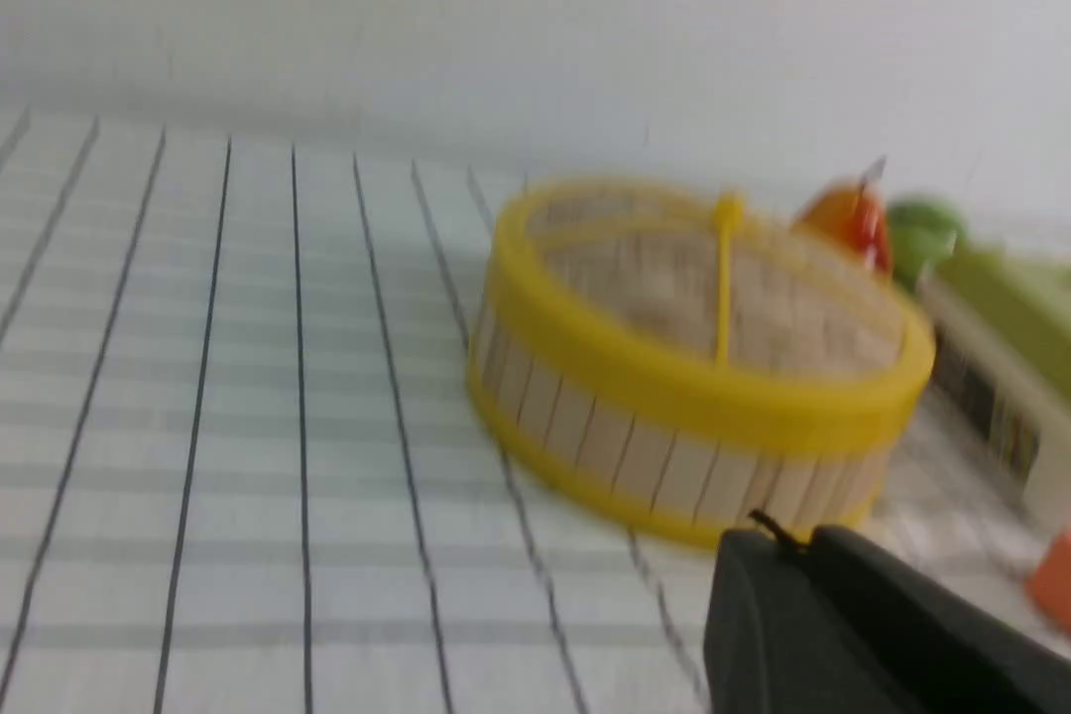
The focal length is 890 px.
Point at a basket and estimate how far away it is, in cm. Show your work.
Position in the image: (645, 457)
Edges: (486, 278), (889, 451)
Apparent size = √((889 − 486)² + (451 − 278)²) = 439 px
True size ≈ 20.3 cm
Depth = focal length × true size / apparent size = 890 × 20.3 / 439 = 41.2 cm
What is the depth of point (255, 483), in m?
0.388
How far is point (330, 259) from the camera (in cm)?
58.0
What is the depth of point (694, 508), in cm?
39.7
